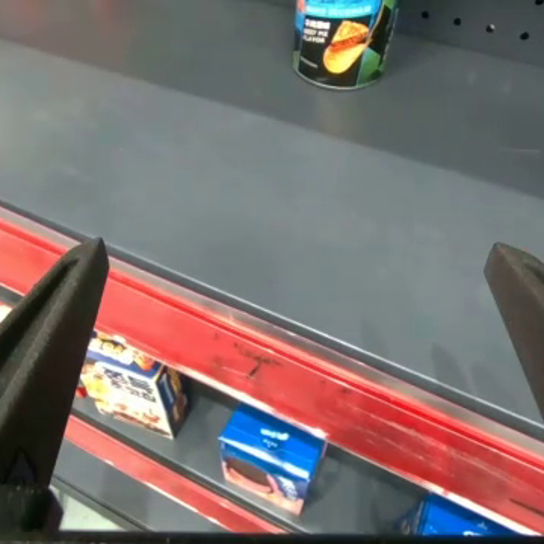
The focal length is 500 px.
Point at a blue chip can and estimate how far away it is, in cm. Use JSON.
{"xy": [343, 27], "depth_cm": 32.9}
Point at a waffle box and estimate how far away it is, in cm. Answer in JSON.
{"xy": [272, 454], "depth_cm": 46.4}
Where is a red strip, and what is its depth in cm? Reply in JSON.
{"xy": [386, 428], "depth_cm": 24.9}
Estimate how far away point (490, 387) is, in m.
0.233
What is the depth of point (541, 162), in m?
0.338
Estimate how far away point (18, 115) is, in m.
0.330
